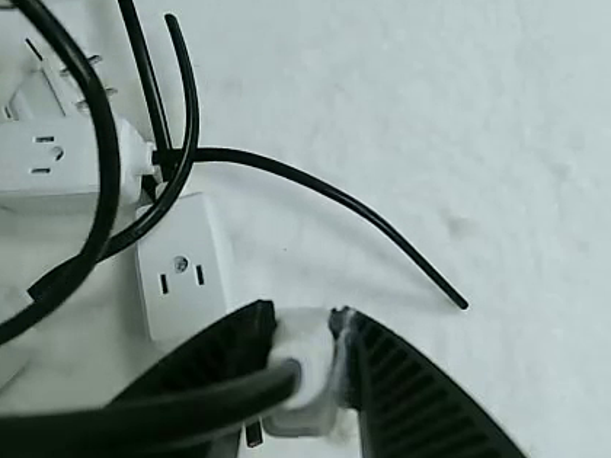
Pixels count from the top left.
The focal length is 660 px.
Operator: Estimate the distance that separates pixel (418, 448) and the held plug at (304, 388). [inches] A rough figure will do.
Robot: My estimate is 1 in.
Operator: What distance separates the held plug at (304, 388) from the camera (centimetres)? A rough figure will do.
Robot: About 12 cm from the camera.
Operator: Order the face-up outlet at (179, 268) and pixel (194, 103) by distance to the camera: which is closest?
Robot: The face-up outlet at (179, 268), I think.
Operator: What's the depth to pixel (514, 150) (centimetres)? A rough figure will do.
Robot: About 25 cm from the camera.
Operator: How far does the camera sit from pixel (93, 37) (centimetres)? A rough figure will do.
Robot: That's 27 cm.
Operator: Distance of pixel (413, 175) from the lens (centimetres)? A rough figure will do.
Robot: 25 cm.
